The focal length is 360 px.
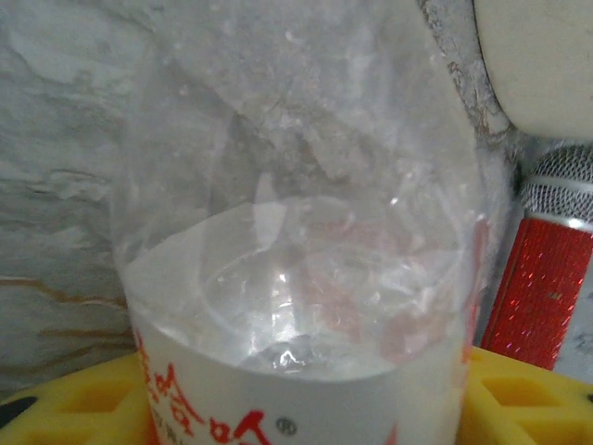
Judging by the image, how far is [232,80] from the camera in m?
0.090

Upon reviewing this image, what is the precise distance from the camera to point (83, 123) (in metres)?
0.072

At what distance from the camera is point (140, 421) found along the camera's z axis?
61mm

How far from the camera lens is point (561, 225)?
19.9 cm

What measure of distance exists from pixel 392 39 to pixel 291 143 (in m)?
0.056

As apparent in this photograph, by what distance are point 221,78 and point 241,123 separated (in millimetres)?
12

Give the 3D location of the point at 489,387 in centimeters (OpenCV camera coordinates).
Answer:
(3.5, 3.1, 6.7)

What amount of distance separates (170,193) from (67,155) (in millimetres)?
22

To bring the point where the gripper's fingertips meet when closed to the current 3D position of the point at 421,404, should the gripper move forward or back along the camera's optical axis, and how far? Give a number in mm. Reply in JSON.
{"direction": "back", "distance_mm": 38}

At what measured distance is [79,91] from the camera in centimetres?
7.0

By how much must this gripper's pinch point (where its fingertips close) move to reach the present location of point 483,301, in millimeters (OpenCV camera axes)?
(113, 14, 134)

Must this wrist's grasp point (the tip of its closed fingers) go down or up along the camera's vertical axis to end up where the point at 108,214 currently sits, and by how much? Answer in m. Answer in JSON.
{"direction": "up", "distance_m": 0.037}

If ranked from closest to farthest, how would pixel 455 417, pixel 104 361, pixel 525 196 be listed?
pixel 455 417 → pixel 104 361 → pixel 525 196

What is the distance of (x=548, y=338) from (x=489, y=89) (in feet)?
0.470

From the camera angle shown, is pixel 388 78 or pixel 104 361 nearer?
pixel 104 361

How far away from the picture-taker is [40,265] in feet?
0.237

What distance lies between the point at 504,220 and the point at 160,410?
22.4 cm

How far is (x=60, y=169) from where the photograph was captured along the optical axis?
0.071 metres

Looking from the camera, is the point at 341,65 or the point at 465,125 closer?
the point at 341,65

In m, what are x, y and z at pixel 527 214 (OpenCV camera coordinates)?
(0.134, -0.005, 0.214)

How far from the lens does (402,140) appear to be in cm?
14.0

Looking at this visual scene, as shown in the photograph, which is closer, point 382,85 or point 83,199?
point 83,199

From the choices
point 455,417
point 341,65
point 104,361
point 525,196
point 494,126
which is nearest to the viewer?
point 455,417

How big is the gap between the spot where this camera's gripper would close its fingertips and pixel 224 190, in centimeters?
4.8

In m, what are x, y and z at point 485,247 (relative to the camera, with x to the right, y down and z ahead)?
(0.109, 0.015, 0.213)

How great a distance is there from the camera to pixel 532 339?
0.206m

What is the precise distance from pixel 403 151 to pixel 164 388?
0.118 m
